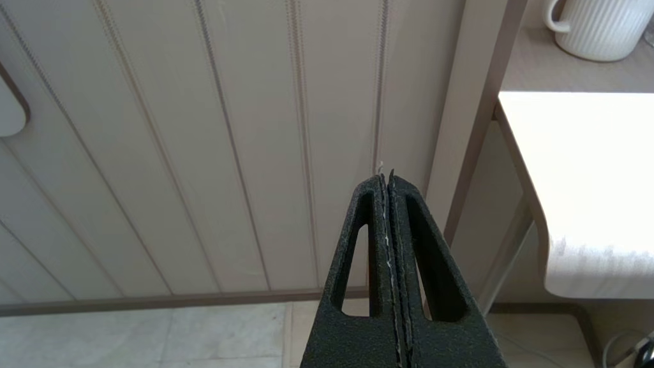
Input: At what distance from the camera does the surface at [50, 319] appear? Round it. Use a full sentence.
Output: The depth of the surface at [50, 319] is 114 cm.
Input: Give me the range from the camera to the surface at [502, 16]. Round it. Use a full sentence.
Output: Along the camera's viewing axis, the surface at [502, 16] is 39 cm out.
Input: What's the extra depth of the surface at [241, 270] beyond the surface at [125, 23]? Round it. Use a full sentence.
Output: The surface at [241, 270] sits deeper in the scene than the surface at [125, 23], by 48 cm.
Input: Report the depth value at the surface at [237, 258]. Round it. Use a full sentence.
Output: Looking through the camera, the surface at [237, 258] is about 104 cm away.
